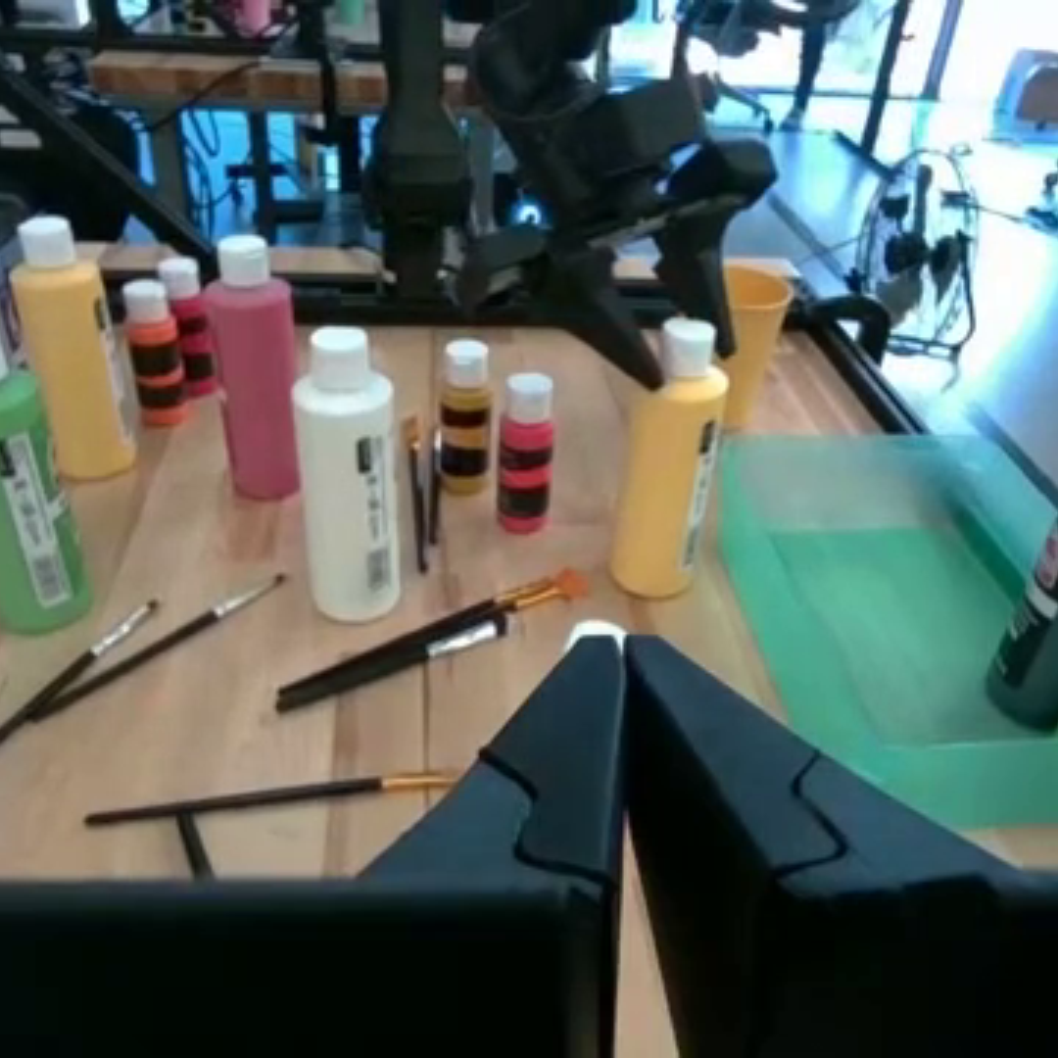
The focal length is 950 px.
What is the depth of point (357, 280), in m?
0.872
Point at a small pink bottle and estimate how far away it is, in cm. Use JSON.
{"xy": [248, 298], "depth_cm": 54.0}
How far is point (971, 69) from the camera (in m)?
4.764
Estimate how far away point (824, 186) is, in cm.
393.4
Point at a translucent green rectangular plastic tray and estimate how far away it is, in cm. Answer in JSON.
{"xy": [883, 527], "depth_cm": 62.8}
